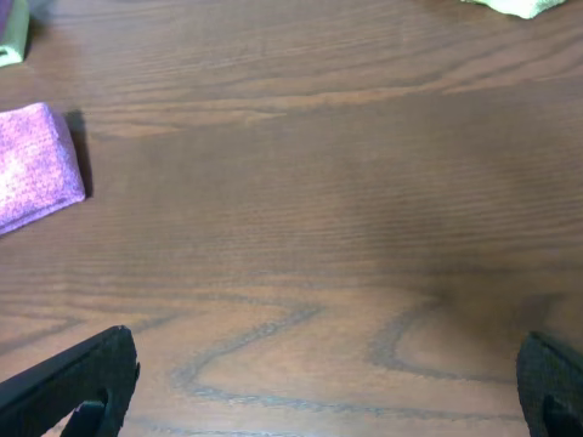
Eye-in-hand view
Measured sideways from the fingers, the position of the cloth at (x=7, y=170) is 0.287 metres left.
The approach-axis offset between the TCP and the cloth at (x=7, y=170) is 0.265 metres.
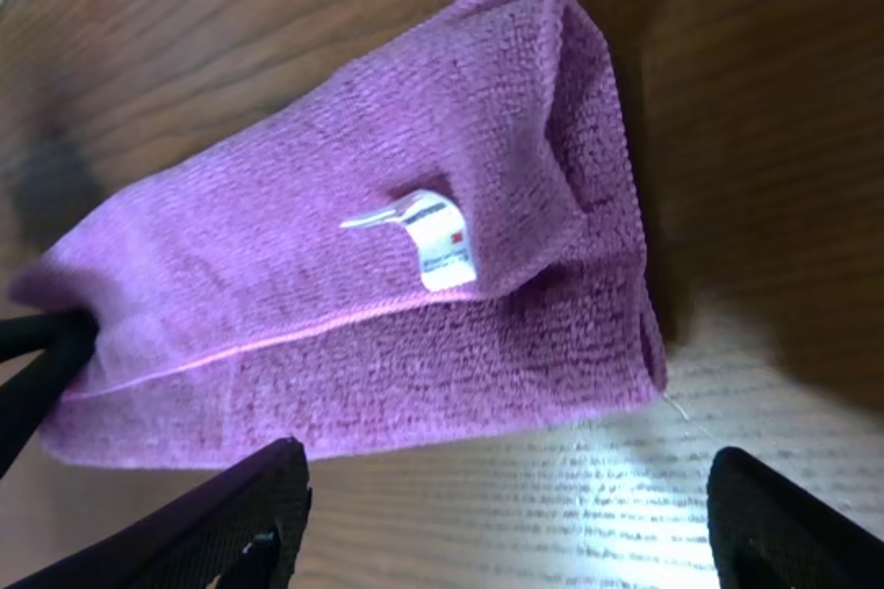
Measured sideways from the fingers, the position of the purple fabric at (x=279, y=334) is 0.072 metres left.
The approach-axis offset between the TCP and the purple fabric is 0.075 metres.
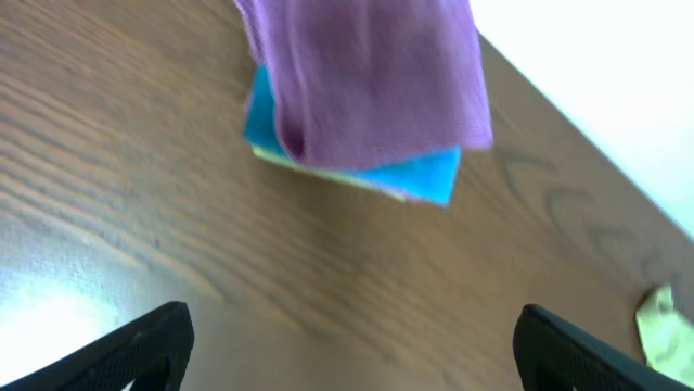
Measured sideways from the fingers, the position of the bright blue cloth at (x=420, y=177) is 0.051 metres right.
The approach-axis offset between the TCP and the bright blue cloth at (x=420, y=177) is 0.165 metres.
